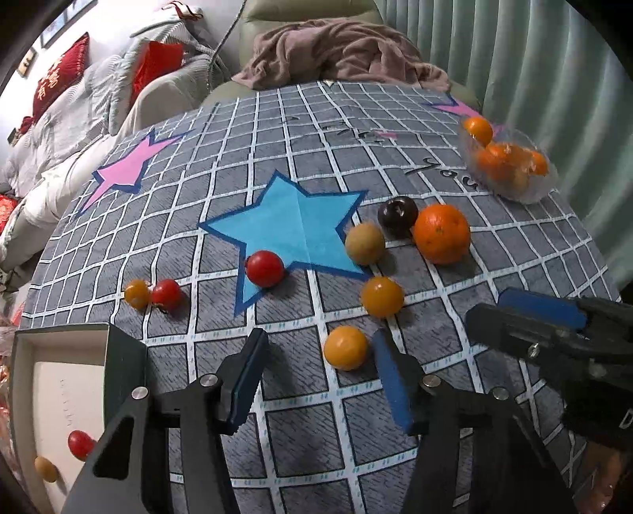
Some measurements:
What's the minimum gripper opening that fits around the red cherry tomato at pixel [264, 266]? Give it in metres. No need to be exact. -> Looks like 0.02 metres.
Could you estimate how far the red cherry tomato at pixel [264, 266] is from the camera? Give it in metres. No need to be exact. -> It's 0.14 metres away.
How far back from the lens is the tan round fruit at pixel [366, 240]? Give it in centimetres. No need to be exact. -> Close to 14 centimetres.
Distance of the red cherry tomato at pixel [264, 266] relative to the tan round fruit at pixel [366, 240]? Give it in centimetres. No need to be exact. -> It's about 6 centimetres.
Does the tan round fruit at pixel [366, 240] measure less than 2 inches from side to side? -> Yes.
